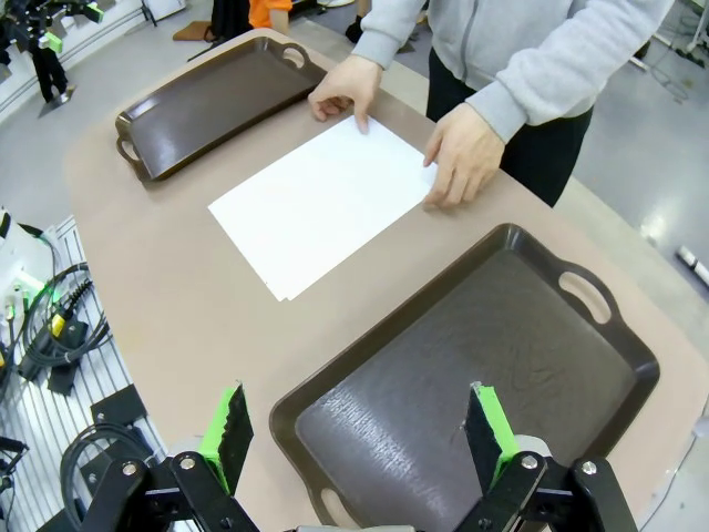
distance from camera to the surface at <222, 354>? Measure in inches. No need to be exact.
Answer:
approximately 18 inches
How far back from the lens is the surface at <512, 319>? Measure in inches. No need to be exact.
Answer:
approximately 18 inches
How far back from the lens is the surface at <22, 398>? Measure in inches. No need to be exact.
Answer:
approximately 23 inches
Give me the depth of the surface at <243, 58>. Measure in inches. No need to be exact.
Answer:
approximately 31 inches
